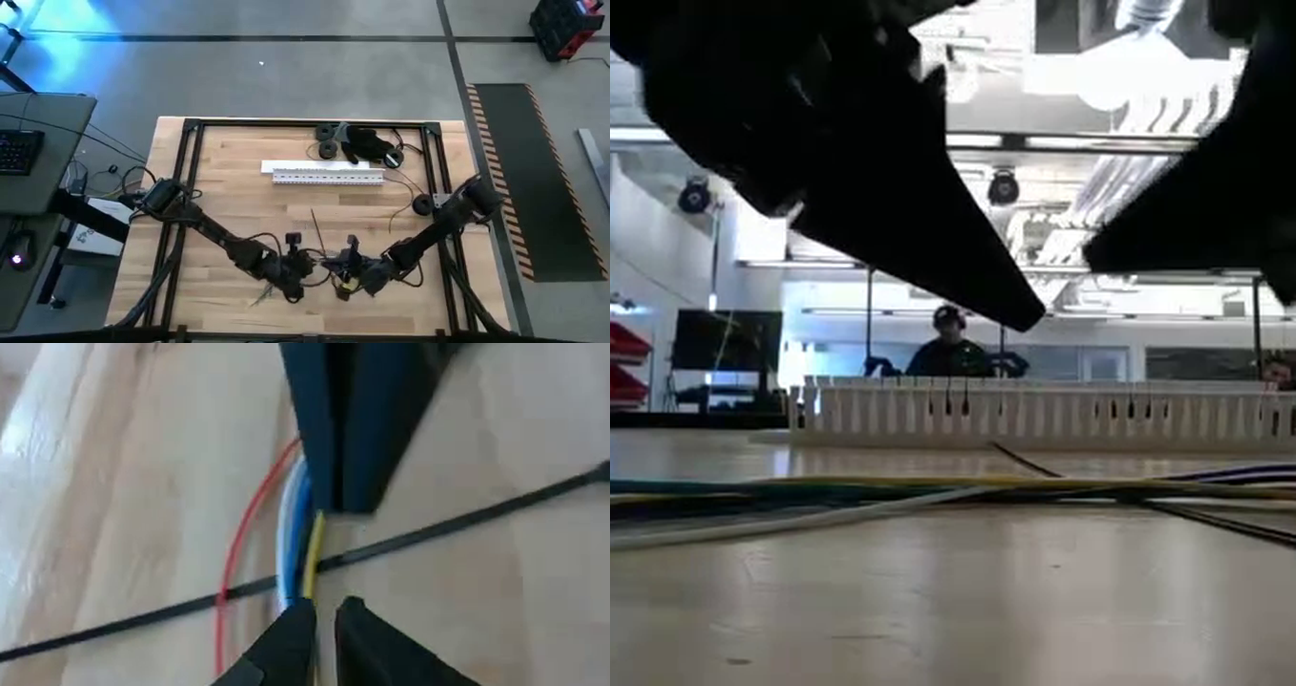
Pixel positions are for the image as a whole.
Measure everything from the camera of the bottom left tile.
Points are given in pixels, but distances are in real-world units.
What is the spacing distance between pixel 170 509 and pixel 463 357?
0.152 m

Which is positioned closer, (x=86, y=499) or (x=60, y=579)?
(x=60, y=579)

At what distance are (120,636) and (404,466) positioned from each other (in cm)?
13.6

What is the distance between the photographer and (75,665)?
176 mm

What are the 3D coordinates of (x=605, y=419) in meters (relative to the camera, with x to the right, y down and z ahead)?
(0.118, -0.037, 0.188)

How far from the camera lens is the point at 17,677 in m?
0.177

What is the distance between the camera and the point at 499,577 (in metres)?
0.163

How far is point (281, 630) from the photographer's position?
8.4 cm

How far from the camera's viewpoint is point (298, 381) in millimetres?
91

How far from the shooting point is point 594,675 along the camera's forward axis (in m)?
0.142

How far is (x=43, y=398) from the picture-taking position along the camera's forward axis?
0.880 feet

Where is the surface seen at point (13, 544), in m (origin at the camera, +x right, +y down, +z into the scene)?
(-0.143, 0.015, 0.214)

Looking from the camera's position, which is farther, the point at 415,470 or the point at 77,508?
the point at 77,508

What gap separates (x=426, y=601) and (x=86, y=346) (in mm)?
259

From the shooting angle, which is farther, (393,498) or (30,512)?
(30,512)

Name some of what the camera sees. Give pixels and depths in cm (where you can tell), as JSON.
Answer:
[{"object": "black ziptie", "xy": [96, 633], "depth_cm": 18.1}, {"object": "yellow wire", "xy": [313, 571]}]

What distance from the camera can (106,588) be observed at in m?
0.191
